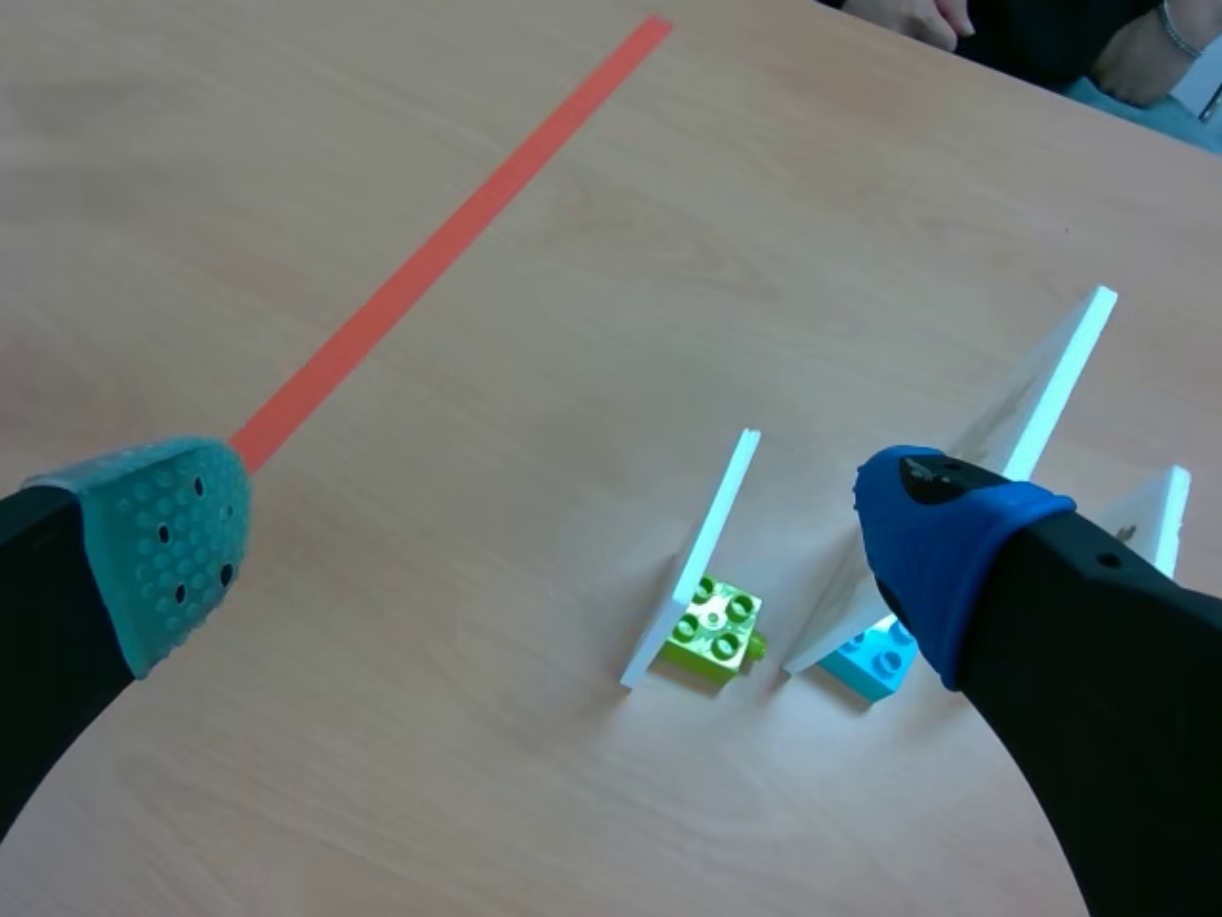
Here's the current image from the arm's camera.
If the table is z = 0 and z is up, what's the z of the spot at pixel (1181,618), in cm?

Around 24.8cm.

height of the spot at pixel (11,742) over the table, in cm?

Around 21.6cm.

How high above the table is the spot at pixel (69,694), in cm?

Around 21.2cm.

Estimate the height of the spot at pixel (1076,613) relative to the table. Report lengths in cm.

Around 23.7cm.

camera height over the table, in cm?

Around 30.3cm.

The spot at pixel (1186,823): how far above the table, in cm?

Around 24.0cm.

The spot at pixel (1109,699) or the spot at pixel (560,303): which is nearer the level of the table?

The spot at pixel (560,303).

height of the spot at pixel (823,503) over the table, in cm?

Around 0.0cm.

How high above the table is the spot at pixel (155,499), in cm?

Around 21.4cm.

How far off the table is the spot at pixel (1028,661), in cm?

Around 22.7cm.

